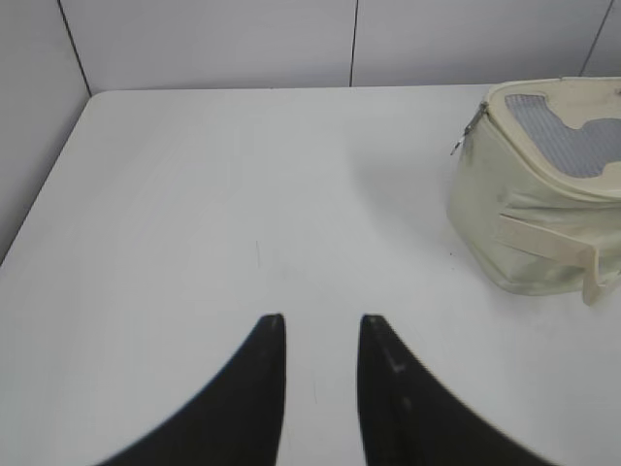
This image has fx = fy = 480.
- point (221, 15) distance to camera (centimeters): 64.9
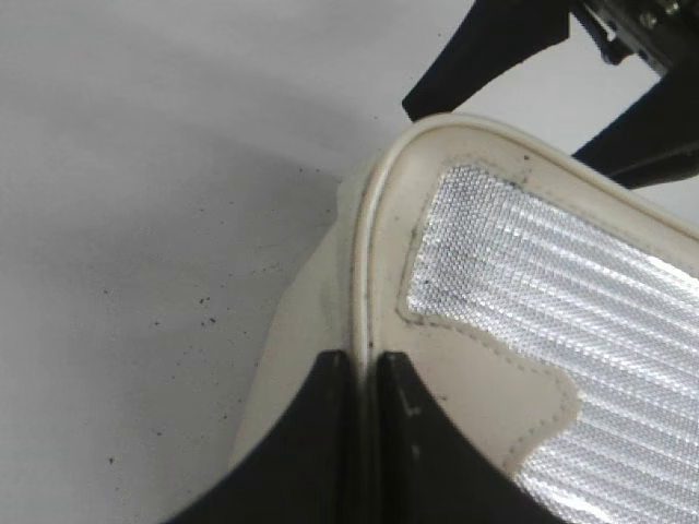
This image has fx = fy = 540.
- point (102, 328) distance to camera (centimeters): 24.5
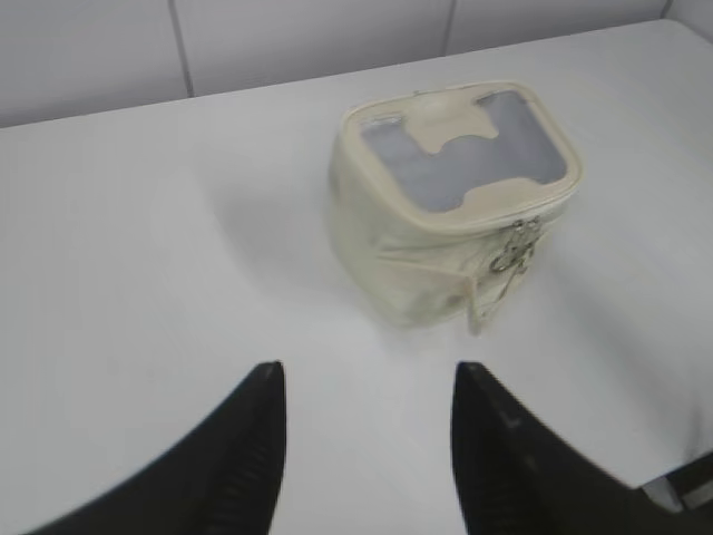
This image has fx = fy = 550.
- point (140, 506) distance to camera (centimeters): 6.7
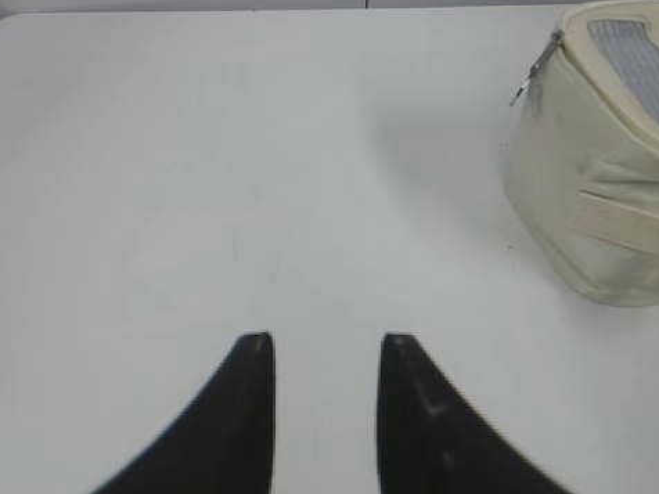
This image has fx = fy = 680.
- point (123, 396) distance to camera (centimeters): 39.6
